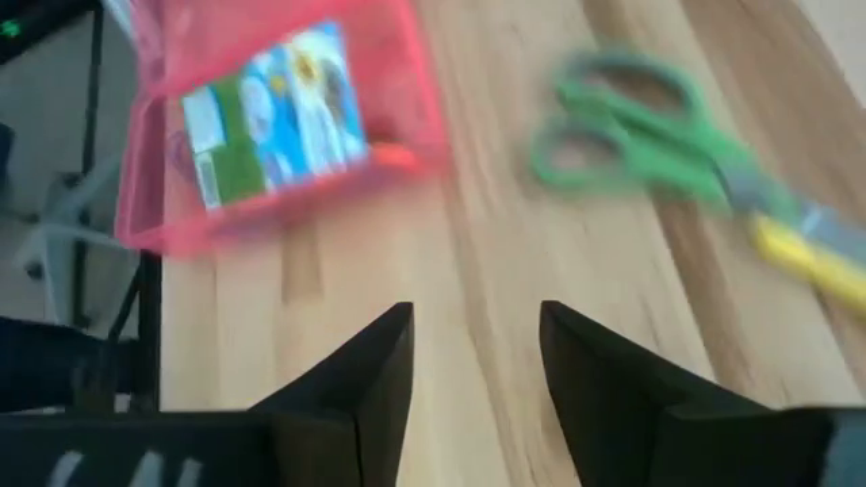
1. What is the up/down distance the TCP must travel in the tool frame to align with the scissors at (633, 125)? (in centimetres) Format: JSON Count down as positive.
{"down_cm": -3.5}
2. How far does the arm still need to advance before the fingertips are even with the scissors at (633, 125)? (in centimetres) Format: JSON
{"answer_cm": 11.9}
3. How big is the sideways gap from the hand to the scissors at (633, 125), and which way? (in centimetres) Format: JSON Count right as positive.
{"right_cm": 8.1}
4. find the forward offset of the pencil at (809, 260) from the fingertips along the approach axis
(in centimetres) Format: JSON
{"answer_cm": 6.5}
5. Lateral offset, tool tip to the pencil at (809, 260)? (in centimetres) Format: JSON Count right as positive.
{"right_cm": 13.7}
